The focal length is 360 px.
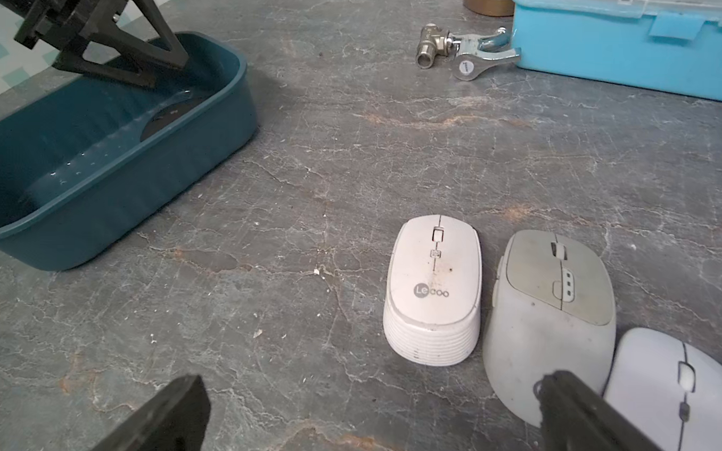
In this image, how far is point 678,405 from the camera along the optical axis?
6.78 inches

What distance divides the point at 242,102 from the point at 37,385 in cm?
24.4

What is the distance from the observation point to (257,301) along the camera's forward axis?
0.26 metres

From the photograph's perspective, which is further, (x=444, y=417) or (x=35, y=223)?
(x=35, y=223)

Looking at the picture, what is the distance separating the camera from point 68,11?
0.918ft

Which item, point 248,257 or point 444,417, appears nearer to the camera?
point 444,417

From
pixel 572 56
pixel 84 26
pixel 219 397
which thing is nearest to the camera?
pixel 219 397

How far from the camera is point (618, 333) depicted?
0.21 metres

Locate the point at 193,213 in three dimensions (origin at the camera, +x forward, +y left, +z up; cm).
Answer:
(32.4, 14.8, 1.2)

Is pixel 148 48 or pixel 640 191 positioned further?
pixel 148 48

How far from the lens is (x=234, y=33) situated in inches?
20.65

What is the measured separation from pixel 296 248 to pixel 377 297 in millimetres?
77

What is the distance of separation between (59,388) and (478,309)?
0.28 metres

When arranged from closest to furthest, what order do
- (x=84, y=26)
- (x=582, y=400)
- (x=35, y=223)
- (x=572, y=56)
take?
1. (x=582, y=400)
2. (x=35, y=223)
3. (x=84, y=26)
4. (x=572, y=56)

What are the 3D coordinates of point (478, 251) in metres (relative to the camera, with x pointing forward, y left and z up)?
(0.236, -0.078, -0.015)

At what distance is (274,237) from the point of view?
29.4 centimetres

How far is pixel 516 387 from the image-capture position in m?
0.19

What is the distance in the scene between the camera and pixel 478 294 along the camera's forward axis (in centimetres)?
21.6

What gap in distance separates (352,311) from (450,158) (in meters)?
0.15

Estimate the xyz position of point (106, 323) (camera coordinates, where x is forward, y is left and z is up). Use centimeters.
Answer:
(27.3, 18.6, -6.5)

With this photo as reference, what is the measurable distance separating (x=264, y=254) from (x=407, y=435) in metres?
0.16

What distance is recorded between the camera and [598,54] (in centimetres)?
32.4
